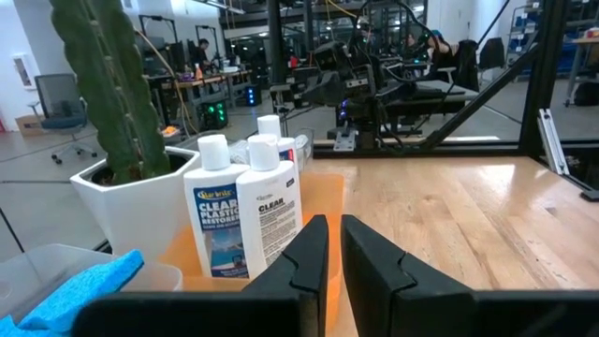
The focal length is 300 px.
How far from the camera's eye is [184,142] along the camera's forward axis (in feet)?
12.813

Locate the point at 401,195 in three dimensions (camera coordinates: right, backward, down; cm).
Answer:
(17.8, -54.0, 4.3)

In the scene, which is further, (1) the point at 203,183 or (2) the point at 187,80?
(2) the point at 187,80

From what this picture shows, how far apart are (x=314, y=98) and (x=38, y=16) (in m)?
5.571

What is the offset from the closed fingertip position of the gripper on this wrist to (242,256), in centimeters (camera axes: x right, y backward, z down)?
(-7.0, -19.5, 6.6)

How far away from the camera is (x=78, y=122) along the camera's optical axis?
3.690 m

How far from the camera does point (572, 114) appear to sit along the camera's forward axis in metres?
3.848

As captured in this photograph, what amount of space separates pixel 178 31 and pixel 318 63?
15.460 ft

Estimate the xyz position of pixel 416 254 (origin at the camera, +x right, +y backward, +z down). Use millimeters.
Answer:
(146, -383, 105)

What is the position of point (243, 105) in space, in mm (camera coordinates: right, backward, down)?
(-979, -5101, -1110)

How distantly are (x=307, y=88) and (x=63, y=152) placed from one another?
5.029 metres

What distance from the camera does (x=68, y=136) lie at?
15.384 ft

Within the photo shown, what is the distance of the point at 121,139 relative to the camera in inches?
13.00

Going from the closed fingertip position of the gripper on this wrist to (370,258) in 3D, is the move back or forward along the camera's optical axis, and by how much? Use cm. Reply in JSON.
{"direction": "back", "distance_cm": 3.8}

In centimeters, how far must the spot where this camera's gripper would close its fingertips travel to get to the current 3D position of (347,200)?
43.1

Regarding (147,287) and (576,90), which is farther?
(576,90)

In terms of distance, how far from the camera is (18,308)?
298 millimetres

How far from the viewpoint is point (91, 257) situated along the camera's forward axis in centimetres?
29.4

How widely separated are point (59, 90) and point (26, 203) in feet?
5.290

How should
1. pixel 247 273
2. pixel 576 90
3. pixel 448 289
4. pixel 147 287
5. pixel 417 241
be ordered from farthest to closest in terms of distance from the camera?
pixel 576 90
pixel 417 241
pixel 247 273
pixel 147 287
pixel 448 289

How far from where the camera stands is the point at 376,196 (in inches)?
21.42

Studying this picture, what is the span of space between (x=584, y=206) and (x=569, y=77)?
5437mm

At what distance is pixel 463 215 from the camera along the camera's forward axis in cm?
45.7

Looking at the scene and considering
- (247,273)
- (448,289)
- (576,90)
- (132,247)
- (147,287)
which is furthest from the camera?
(576,90)

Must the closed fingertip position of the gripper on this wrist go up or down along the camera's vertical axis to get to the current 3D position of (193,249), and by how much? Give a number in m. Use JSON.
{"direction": "down", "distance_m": 0.074}

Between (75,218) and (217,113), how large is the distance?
2.522m
